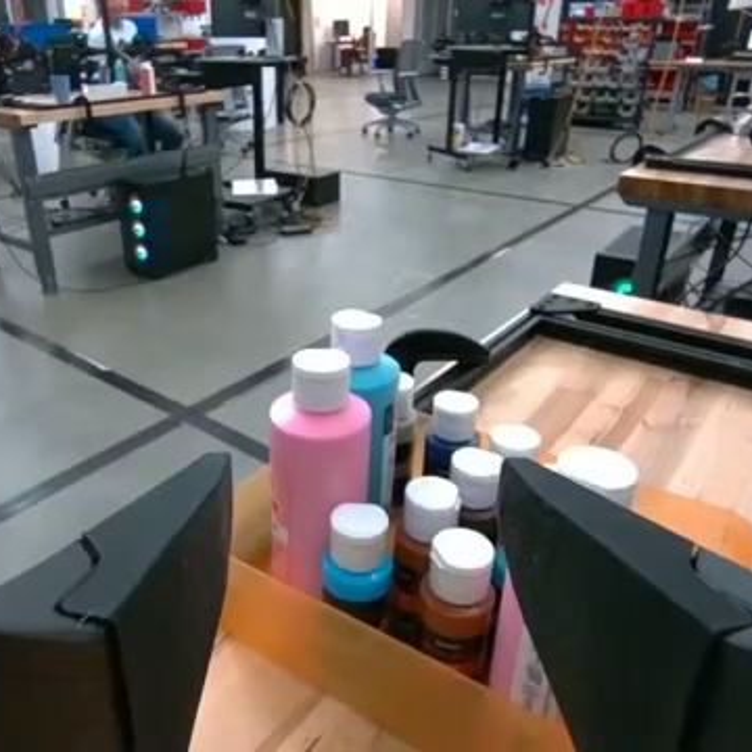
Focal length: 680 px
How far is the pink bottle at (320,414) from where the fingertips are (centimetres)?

approx. 20.6 centimetres

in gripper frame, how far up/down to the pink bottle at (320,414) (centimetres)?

down: 6.7 centimetres

